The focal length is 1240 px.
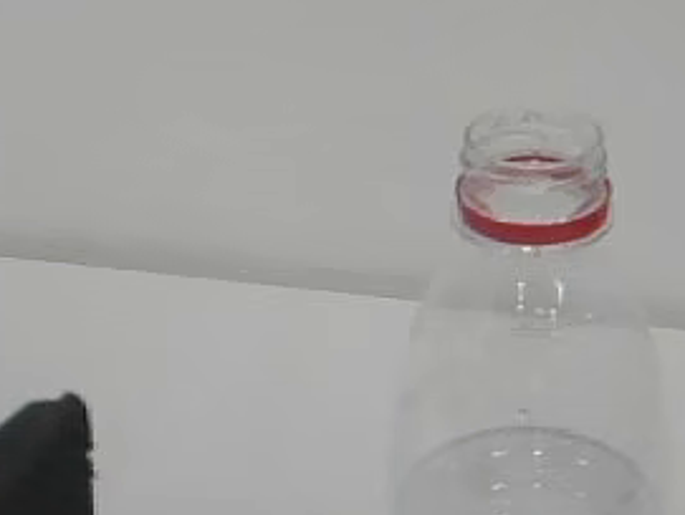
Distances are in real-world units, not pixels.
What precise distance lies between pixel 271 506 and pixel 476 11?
22.0 centimetres

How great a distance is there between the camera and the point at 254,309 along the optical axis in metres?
0.600

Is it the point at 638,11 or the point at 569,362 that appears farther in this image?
the point at 638,11

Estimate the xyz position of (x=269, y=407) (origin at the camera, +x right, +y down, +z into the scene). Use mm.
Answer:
(-31, 64, 535)

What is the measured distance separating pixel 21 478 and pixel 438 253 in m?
0.501

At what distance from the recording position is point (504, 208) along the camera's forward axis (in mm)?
236

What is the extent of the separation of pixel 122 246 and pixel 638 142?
27.2 centimetres

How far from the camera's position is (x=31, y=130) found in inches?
24.58

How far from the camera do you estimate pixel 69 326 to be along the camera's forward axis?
1.955 feet

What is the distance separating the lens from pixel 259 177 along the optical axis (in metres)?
0.603

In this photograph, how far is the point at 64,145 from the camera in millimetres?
624

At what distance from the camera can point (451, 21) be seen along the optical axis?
1.730 feet

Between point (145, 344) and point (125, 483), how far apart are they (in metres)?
0.094

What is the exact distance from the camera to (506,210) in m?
0.236

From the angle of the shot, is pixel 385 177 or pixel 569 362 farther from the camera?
pixel 385 177

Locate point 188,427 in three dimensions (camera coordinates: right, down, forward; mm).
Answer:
(-64, 71, 527)

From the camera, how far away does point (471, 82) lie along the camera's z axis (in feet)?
1.774

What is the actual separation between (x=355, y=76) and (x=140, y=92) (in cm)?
10.8

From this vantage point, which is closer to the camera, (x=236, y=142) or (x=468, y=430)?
(x=468, y=430)

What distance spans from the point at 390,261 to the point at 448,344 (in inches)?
13.90

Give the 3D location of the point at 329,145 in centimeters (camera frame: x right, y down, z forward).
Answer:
(-0.6, -5.3, 58.1)
